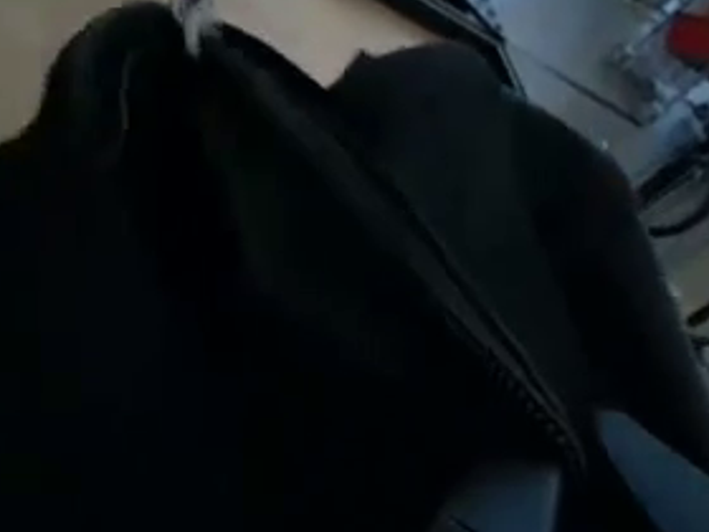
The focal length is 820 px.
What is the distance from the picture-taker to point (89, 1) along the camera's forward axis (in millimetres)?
437

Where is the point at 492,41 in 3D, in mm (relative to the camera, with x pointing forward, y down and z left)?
(735, -200, -125)

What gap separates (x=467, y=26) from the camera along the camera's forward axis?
2.358 feet

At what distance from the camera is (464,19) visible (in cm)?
72.2

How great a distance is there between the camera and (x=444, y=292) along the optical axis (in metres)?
0.129

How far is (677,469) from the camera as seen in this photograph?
8.0 centimetres

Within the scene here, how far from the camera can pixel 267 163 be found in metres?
0.149

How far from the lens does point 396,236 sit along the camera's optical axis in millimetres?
134

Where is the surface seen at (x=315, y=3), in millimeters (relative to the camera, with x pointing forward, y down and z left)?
(597, -183, 24)

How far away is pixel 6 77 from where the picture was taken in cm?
37.2

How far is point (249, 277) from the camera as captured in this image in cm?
14.7
